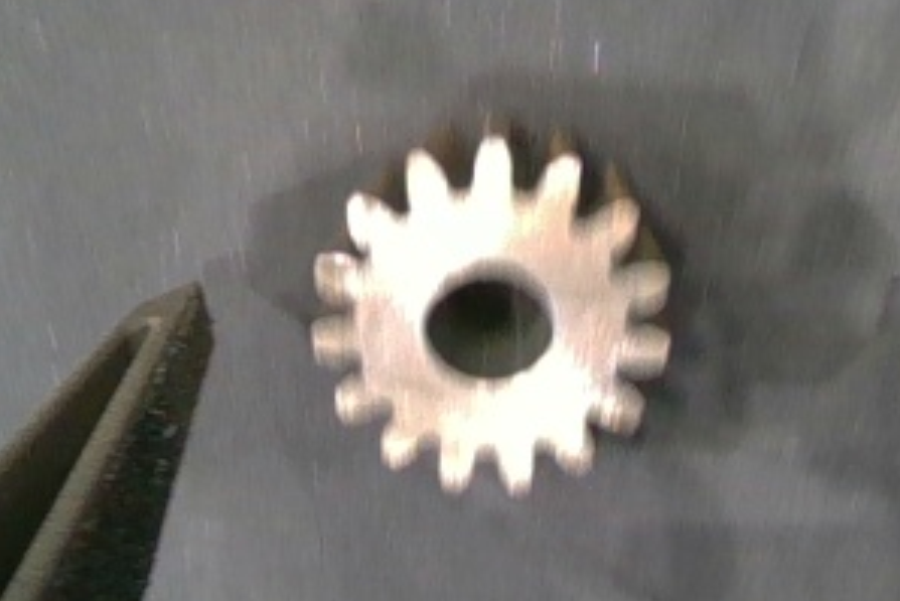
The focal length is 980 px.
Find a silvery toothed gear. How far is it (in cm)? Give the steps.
Pixel: (493, 336)
Edges: (485, 453), (500, 136)
Apparent size = √((500 - 485)² + (453 - 136)²) = 317 px
Actual size ≈ 3.8 cm
Depth = focal length · actual size / apparent size = 980 · 3.8 / 317 = 11.7 cm
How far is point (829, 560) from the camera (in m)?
0.155
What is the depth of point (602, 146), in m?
0.131
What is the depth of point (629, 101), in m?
0.129
